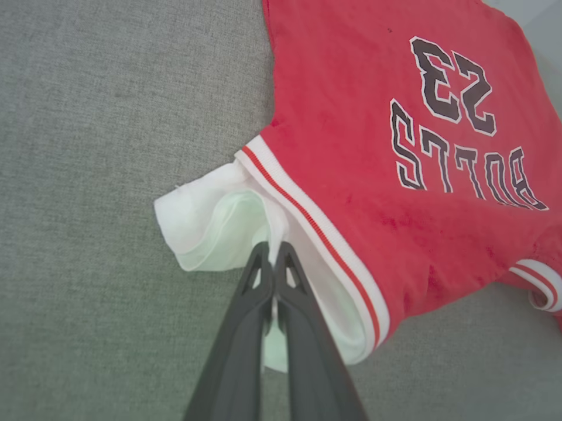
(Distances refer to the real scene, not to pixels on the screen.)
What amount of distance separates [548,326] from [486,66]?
241mm

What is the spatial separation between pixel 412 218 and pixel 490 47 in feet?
0.821

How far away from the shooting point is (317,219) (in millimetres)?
130

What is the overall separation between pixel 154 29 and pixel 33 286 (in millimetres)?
144

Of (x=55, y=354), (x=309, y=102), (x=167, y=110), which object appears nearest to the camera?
(x=55, y=354)

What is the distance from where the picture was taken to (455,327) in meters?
0.193

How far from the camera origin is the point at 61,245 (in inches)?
4.83

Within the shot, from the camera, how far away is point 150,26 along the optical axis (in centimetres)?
16.0

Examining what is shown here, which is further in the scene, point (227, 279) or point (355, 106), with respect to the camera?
point (355, 106)

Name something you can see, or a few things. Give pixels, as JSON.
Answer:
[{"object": "bunched white sleeve", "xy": [197, 217]}]

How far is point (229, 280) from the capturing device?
145mm

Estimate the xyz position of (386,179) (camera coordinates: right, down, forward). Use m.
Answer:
(0.065, -0.019, 0.178)

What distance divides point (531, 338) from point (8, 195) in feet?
1.164

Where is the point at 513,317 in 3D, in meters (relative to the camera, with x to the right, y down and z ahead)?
(0.183, 0.084, 0.216)

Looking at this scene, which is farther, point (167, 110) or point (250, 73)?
point (250, 73)

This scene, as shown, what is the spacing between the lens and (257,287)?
79mm

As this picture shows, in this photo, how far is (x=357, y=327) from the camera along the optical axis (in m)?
0.112

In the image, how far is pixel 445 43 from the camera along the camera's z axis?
25.1 centimetres
